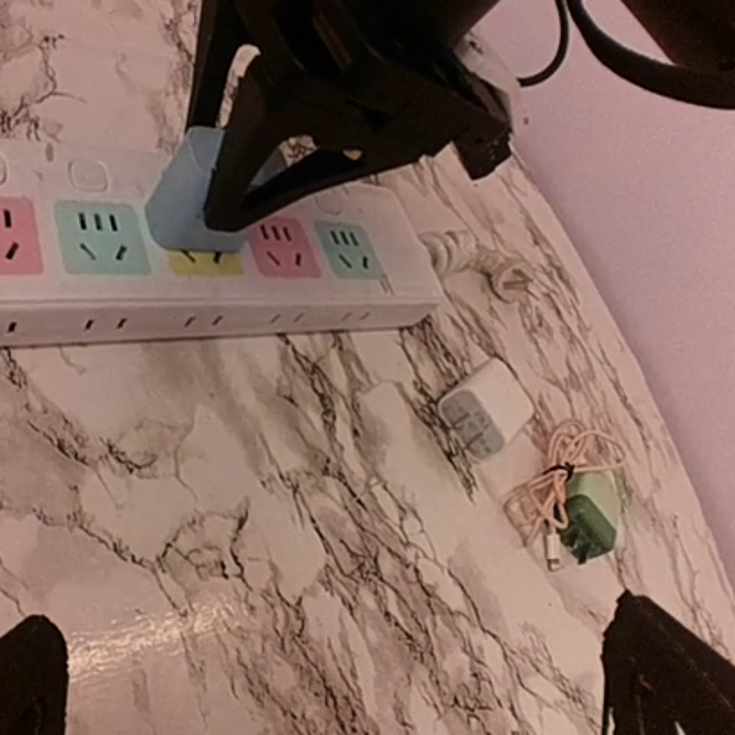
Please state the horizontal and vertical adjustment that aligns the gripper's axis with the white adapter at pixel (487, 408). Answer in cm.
right: 8.5 cm, down: 7.9 cm
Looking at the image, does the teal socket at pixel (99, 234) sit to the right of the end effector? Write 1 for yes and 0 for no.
0
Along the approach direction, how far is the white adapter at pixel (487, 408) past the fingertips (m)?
approx. 0.202 m
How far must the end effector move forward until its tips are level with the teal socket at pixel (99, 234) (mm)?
approx. 150 mm
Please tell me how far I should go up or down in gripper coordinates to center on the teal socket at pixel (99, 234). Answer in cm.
up: 2.9 cm
